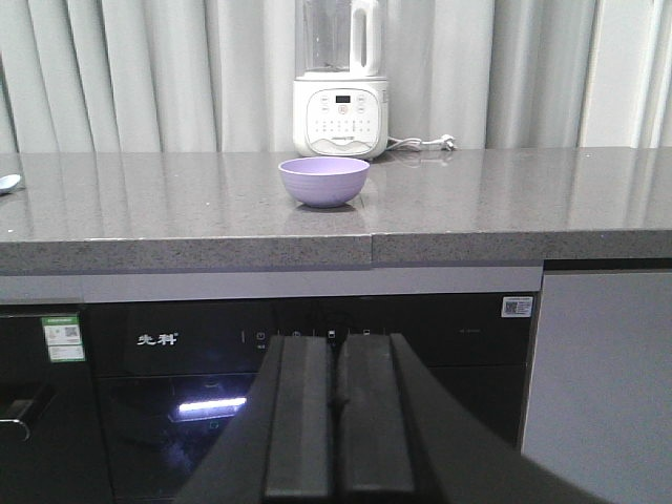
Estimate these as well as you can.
which is nearer, point (344, 121) or point (124, 313)
point (124, 313)
From point (59, 257), how far is point (344, 121) (millimetres)?
597
How much further from the lens than point (658, 225) is point (277, 149) (millimetres)?
576
Report the point-to-point distance between point (658, 225) and point (277, 149). Give it in millimetres.
823
What is the direct line distance between point (124, 313) and point (511, 295) (millimetres)?
511
